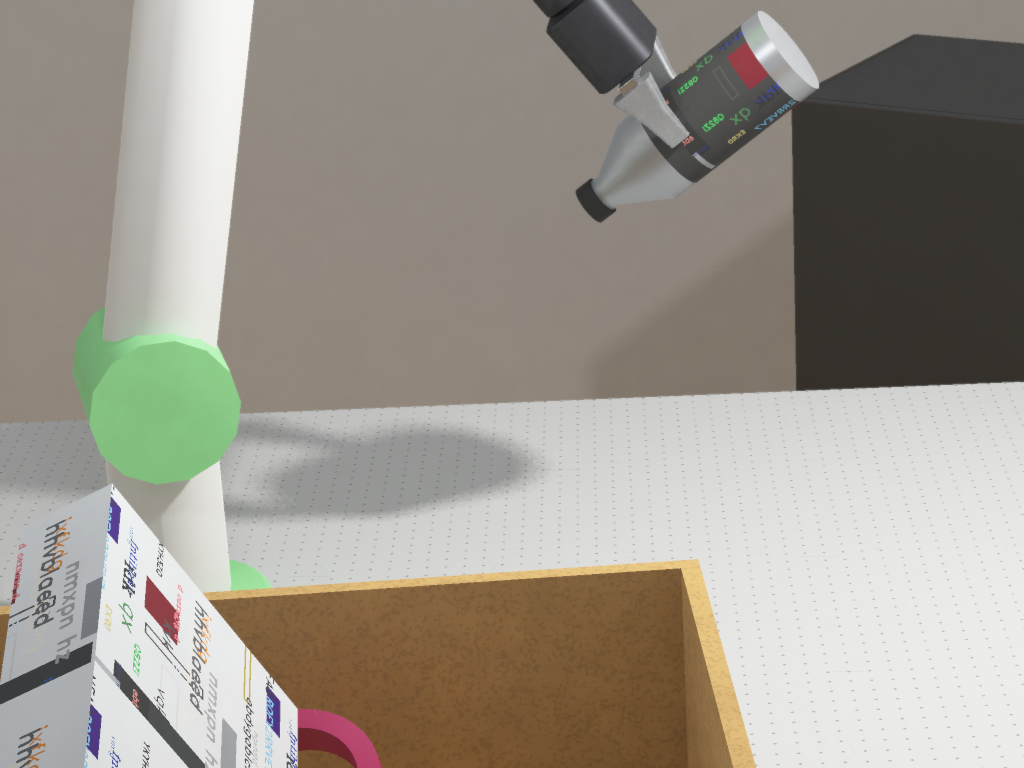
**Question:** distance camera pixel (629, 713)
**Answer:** 165 centimeters

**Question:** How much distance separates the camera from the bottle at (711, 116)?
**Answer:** 189 centimeters

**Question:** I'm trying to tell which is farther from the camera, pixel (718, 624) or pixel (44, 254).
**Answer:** Pixel (44, 254)

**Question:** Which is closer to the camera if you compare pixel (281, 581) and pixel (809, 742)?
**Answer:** Pixel (809, 742)

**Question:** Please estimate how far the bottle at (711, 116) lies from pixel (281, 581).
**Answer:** 48 centimeters

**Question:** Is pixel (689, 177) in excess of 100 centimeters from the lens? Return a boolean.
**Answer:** True

